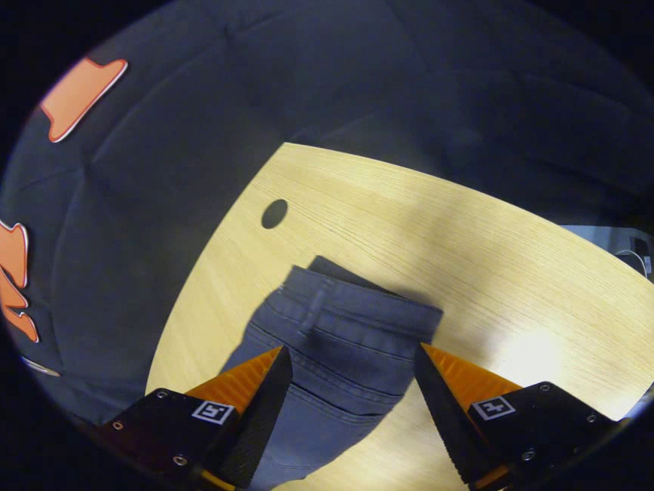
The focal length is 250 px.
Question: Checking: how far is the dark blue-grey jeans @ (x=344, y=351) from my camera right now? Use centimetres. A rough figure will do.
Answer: 20 centimetres

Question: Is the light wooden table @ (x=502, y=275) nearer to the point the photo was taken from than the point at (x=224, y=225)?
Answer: yes

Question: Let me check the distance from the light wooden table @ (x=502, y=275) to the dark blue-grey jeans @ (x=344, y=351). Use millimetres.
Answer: 163 millimetres

